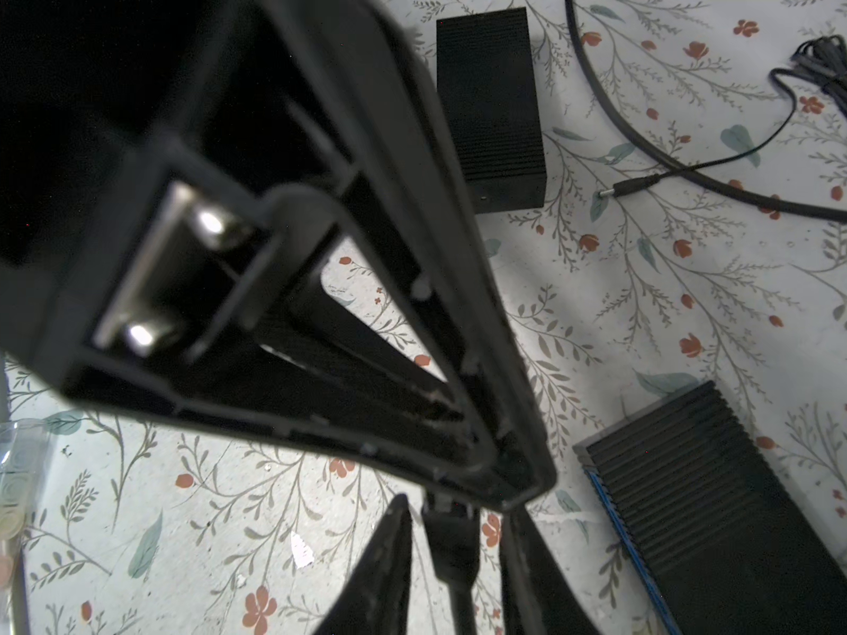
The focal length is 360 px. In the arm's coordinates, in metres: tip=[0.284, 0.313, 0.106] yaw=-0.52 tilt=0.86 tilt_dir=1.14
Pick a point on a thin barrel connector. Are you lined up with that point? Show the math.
Thin barrel connector: at (628, 185)
Spot straight below the gripper: (452, 513)
Offset right in the image: about 0.102 m
Offset up in the image: about 0.161 m
Image right, in the arm's axes = (cos(yaw), sin(yaw)) = (cos(-0.52), sin(-0.52)) = (0.868, -0.497)
Image up, in the arm's axes = (-sin(yaw), cos(yaw)) = (0.497, 0.868)
Move = offset right * image right + offset up * image up = 0.102 * (0.868, -0.497) + 0.161 * (0.497, 0.868) = (0.169, 0.089) m
Target = tip + move = (0.284, 0.313) + (0.169, 0.089) = (0.453, 0.402) m
Length of the move = sqrt(0.169^2 + 0.089^2) = 0.191 m
Lined up (within 0.02 m)? 0.191 >= 0.02, so no
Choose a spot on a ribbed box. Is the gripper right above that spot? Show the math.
Ribbed box: at (489, 105)
Spot straight below the gripper: (452, 513)
Offset right in the image: about 0.018 m
Offset up in the image: about 0.212 m
Image right, in the arm's axes = (cos(yaw), sin(yaw)) = (cos(-0.52), sin(-0.52)) = (0.868, -0.497)
Image up, in the arm's axes = (-sin(yaw), cos(yaw)) = (0.497, 0.868)
Move = offset right * image right + offset up * image up = 0.018 * (0.868, -0.497) + 0.212 * (0.497, 0.868) = (0.121, 0.175) m
Target = tip + move = (0.284, 0.313) + (0.121, 0.175) = (0.405, 0.488) m
Length of the move = sqrt(0.121^2 + 0.175^2) = 0.213 m
Lined up (within 0.02 m)? 0.213 >= 0.02, so no
